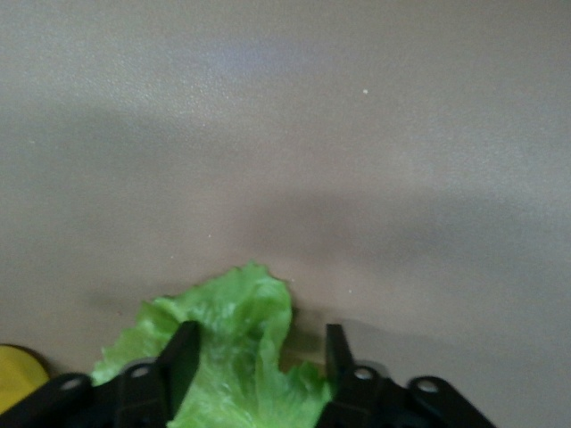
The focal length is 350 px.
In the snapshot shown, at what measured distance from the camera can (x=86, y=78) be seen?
0.15 metres

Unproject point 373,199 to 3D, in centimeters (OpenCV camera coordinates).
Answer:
(3.7, -0.7, 15.1)

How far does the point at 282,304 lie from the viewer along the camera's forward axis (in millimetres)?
155

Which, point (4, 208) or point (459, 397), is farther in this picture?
point (4, 208)

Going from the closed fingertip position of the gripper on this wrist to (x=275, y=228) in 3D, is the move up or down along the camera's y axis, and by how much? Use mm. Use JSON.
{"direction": "up", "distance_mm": 54}

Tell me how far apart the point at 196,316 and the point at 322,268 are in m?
0.06

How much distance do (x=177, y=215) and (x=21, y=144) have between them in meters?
0.08

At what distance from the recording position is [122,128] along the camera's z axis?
149 millimetres

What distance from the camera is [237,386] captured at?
145mm

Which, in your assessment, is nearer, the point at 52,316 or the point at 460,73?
the point at 460,73

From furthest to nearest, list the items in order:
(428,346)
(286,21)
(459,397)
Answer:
1. (428,346)
2. (286,21)
3. (459,397)

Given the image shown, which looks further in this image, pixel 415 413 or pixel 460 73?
pixel 460 73

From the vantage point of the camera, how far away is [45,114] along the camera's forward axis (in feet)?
0.49

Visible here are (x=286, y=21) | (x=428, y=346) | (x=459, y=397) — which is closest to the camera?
(x=459, y=397)

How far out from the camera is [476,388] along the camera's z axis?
0.17 m

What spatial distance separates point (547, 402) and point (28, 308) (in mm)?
255

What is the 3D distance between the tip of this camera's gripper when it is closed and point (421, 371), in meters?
0.08

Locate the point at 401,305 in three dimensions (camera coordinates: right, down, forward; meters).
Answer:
(0.052, 0.042, 0.159)

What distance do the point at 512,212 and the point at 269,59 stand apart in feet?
0.41

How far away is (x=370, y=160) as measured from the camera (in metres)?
0.15

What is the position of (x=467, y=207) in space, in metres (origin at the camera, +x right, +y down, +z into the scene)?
(0.079, -0.004, 0.150)

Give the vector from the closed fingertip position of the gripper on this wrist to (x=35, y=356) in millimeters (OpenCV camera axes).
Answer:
(-115, 10, 6)

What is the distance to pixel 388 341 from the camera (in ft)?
0.53

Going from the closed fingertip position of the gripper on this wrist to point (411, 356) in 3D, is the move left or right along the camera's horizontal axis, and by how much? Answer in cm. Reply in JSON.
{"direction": "right", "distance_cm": 7.0}

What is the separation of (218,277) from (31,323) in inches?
3.80

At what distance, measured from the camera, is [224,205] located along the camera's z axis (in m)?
0.15

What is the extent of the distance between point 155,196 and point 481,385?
0.18m
